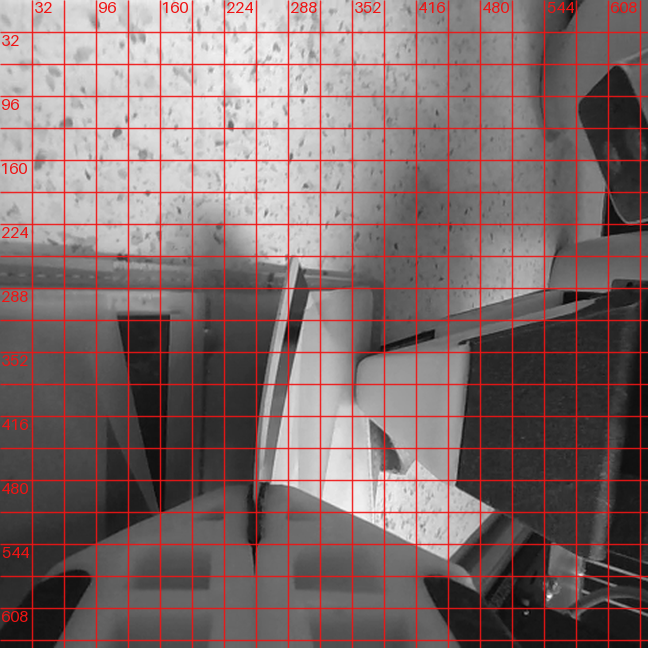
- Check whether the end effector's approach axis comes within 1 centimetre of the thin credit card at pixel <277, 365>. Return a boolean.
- false
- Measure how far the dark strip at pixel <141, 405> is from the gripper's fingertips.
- The Euclidean distance from the gripper fingertips to the dark strip at pixel <141, 405> is 2.9 centimetres.
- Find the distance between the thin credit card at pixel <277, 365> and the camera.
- Judging by eye, the thin credit card at pixel <277, 365> is 9.6 centimetres from the camera.
